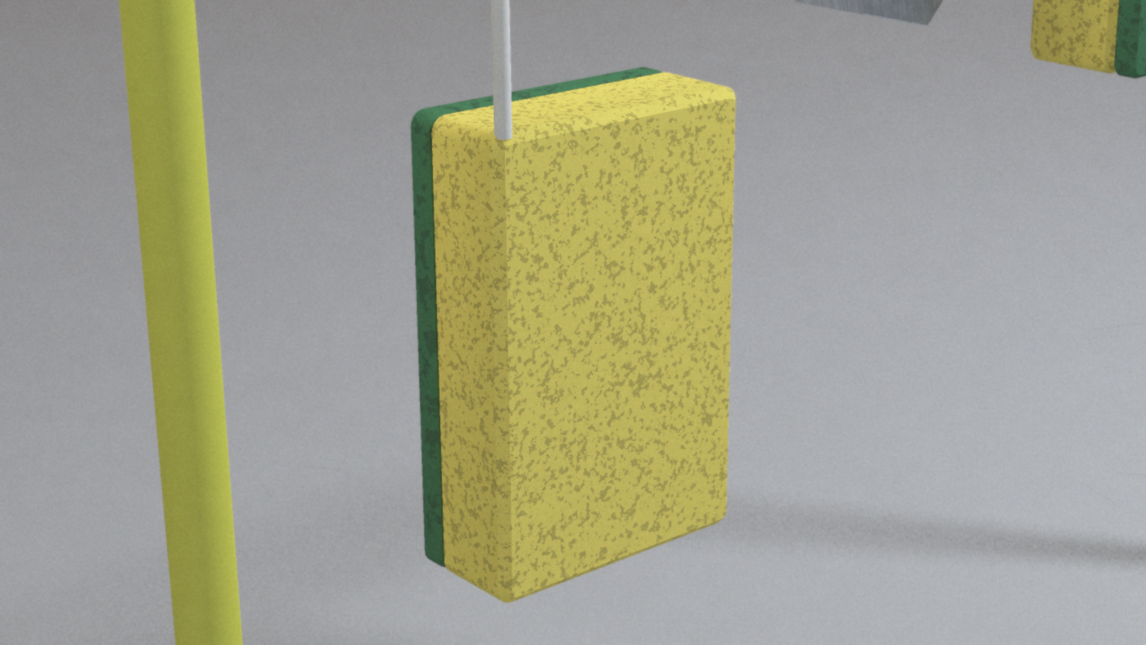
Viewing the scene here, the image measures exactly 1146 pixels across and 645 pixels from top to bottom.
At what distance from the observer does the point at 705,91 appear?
0.405 metres

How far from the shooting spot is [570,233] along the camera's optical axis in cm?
38.9

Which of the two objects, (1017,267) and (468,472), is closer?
(468,472)

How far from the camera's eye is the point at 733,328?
100.8cm

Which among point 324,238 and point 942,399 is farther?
point 324,238

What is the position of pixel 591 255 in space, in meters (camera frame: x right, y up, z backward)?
(0.004, 0.013, -0.394)

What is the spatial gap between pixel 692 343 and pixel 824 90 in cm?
109.8

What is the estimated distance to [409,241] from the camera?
3.773 ft

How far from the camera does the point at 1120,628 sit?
712 millimetres

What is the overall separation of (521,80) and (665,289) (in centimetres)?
113.8

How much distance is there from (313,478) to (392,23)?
96.1 centimetres

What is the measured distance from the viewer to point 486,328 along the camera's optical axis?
38.7 centimetres

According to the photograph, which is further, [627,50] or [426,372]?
[627,50]

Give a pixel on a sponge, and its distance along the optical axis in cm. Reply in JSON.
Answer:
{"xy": [573, 324], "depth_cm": 39.6}

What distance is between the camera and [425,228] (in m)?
0.396

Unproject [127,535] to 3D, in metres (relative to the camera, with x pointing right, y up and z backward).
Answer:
(-0.175, -0.084, -0.792)

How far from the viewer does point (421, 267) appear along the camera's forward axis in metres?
0.399

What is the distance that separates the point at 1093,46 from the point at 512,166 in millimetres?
163
